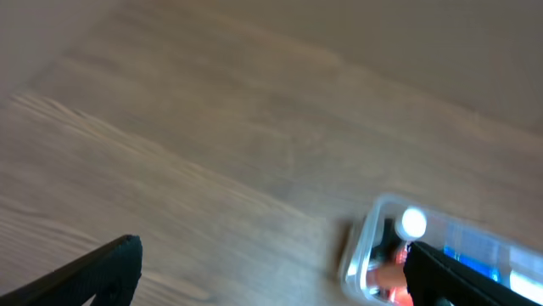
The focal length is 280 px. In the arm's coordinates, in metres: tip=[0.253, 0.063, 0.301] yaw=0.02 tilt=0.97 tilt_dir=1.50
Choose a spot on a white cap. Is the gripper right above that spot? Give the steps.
White cap: pixel (410, 225)
Where the gripper would land: (237, 291)
Gap right in the image ≈ 0.192 m
Gap up in the image ≈ 0.068 m
Image right, in the arm's axes = (cos(yaw), sin(yaw)) = (cos(0.02), sin(0.02)) = (1.000, 0.020)
Image up, in the arm's axes = (-sin(yaw), cos(yaw)) = (-0.020, 1.000)
Move = gap right * image right + gap up * image up = 0.192 * (1.000, 0.020) + 0.068 * (-0.020, 1.000) = (0.191, 0.072) m
Goal = tip + move = (0.253, 0.063) + (0.191, 0.072) = (0.444, 0.135) m
Length of the move = sqrt(0.191^2 + 0.072^2) = 0.204 m
Lined up (within 0.02 m)? 0.204 >= 0.02, so no
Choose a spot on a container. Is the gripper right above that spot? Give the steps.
Container: pixel (510, 263)
Where the gripper would land: (237, 291)
Gap right in the image ≈ 0.363 m
Gap up in the image ≈ 0.037 m
Image right, in the arm's axes = (cos(yaw), sin(yaw)) = (cos(0.02), sin(0.02)) = (1.000, 0.020)
Image up, in the arm's axes = (-sin(yaw), cos(yaw)) = (-0.020, 1.000)
Move = gap right * image right + gap up * image up = 0.363 * (1.000, 0.020) + 0.037 * (-0.020, 1.000) = (0.362, 0.044) m
Goal = tip + move = (0.253, 0.063) + (0.362, 0.044) = (0.615, 0.107) m
Length of the move = sqrt(0.362^2 + 0.044^2) = 0.365 m
Lined up (within 0.02 m)? 0.365 >= 0.02, so no
